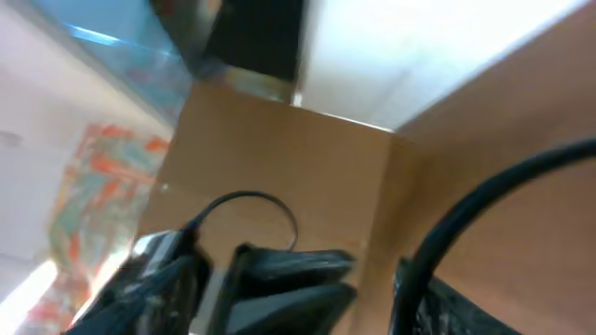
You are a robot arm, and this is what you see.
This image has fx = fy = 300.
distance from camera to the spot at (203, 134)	110 cm
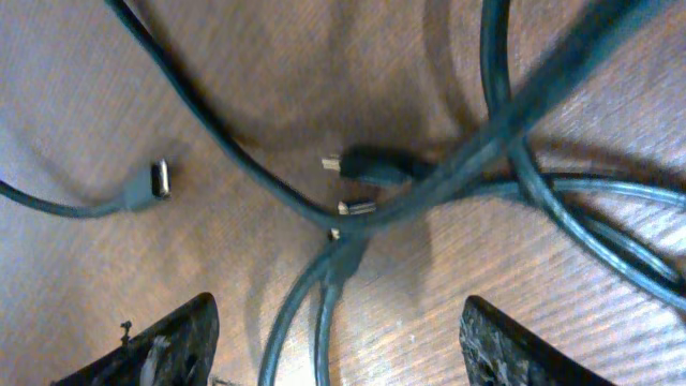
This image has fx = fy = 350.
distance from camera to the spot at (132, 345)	7 cm
